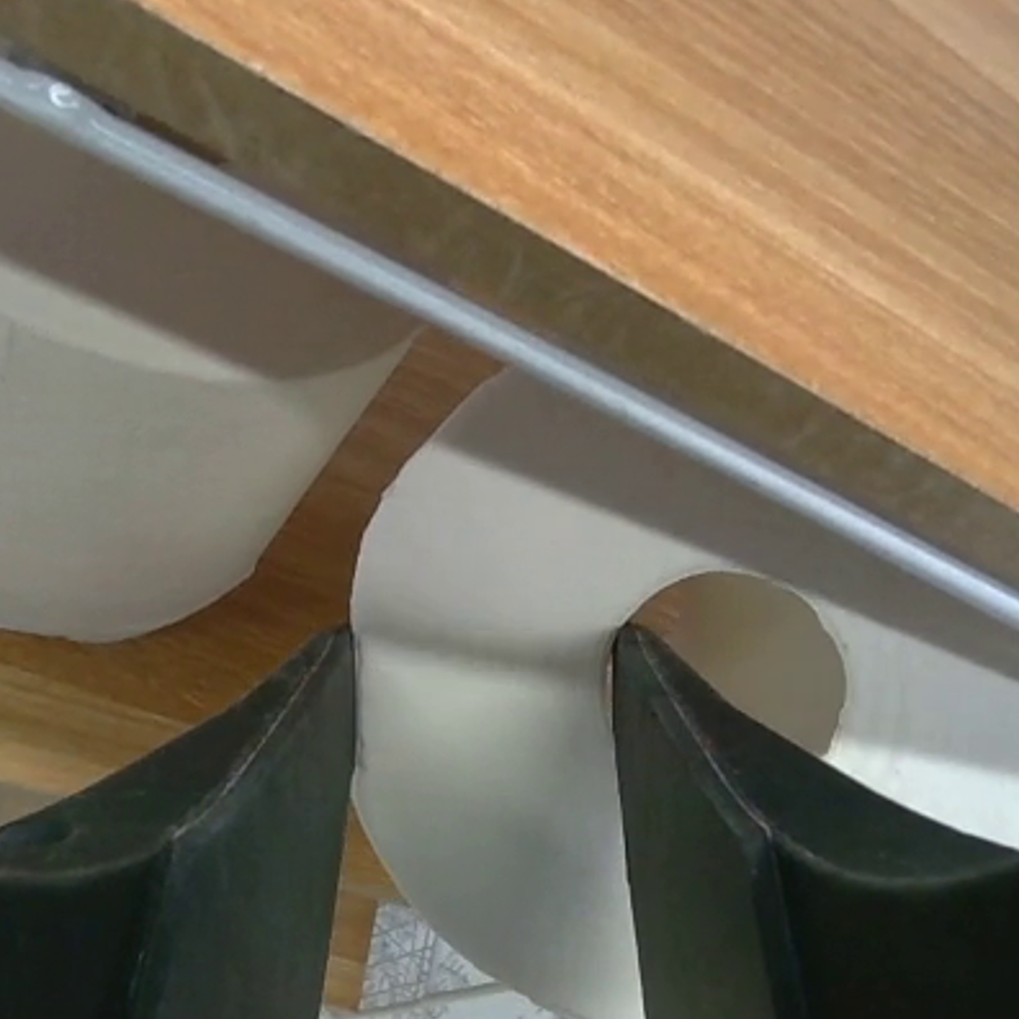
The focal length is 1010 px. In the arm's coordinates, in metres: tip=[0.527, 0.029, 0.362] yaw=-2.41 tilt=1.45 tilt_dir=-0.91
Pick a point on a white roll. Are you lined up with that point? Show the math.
White roll: pixel (536, 521)
Going straight down, the gripper lands at: (485, 648)
Error right in the image: about -0.006 m, after correcting for the viewing angle (in raw pixels, the point is right of the landing spot)
Error up in the image: about 0.007 m
Image right, in the arm's axes = (cos(yaw), sin(yaw)) = (cos(-2.41), sin(-2.41)) = (-0.744, -0.668)
Image up, in the arm's axes = (-sin(yaw), cos(yaw)) = (0.668, -0.744)
Move = error right * image right + error up * image up = -0.006 * (-0.744, -0.668) + 0.007 * (0.668, -0.744) = (0.009, -0.001) m
New position = tip + move = (0.527, 0.029) + (0.009, -0.001) = (0.536, 0.028) m
Length of the move = sqrt(0.009^2 + (-0.001)^2) = 0.009 m
Lined up (within 0.02 m)? 0.009 < 0.02, so yes
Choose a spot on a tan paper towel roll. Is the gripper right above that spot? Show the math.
Tan paper towel roll: pixel (39, 461)
Going straight down, the gripper lands at: (485, 648)
Error right in the image: about -0.064 m
Error up in the image: about 0.026 m
Image right, in the arm's axes = (cos(yaw), sin(yaw)) = (cos(-2.41), sin(-2.41)) = (-0.744, -0.668)
Image up, in the arm's axes = (-sin(yaw), cos(yaw)) = (0.668, -0.744)
Move = error right * image right + error up * image up = -0.064 * (-0.744, -0.668) + 0.026 * (0.668, -0.744) = (0.065, 0.023) m
New position = tip + move = (0.527, 0.029) + (0.065, 0.023) = (0.592, 0.052) m
Length of the move = sqrt(0.065^2 + 0.023^2) = 0.069 m
Lined up (within 0.02 m)? 0.069 >= 0.02, so no
